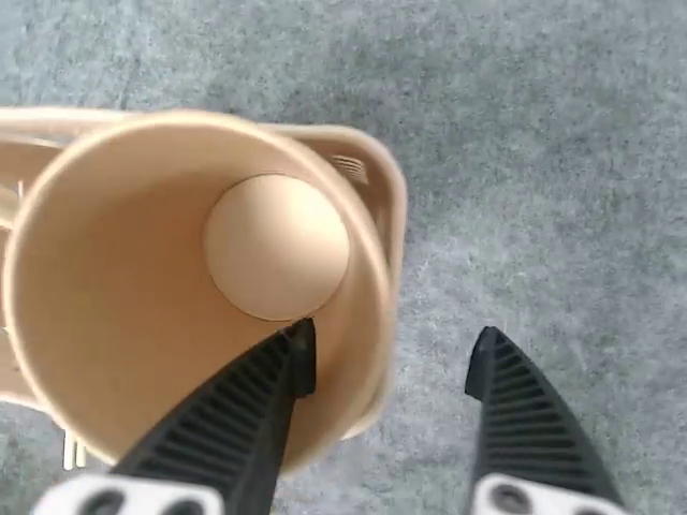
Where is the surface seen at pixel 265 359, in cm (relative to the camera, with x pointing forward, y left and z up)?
(11.3, 2.1, -2.4)

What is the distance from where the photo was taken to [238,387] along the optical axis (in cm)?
10.3

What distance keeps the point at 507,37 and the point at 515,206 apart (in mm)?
91

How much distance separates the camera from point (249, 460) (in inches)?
3.40

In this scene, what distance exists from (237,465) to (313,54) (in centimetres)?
23.6

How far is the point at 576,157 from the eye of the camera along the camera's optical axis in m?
0.258

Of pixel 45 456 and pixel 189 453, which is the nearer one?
pixel 189 453

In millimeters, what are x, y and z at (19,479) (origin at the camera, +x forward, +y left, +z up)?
(290, 202, -134)

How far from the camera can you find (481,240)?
0.264 metres

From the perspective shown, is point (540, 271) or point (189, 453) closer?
point (189, 453)

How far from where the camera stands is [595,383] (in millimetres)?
262

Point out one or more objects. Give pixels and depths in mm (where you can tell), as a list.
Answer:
- paper cup (118,323)
- carpet (537,130): 260 mm

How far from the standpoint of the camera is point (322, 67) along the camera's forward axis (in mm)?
268

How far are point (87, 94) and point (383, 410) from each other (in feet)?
0.811

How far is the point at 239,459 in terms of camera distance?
8.6 cm

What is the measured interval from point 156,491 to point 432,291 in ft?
0.687

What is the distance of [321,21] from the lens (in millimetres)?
268
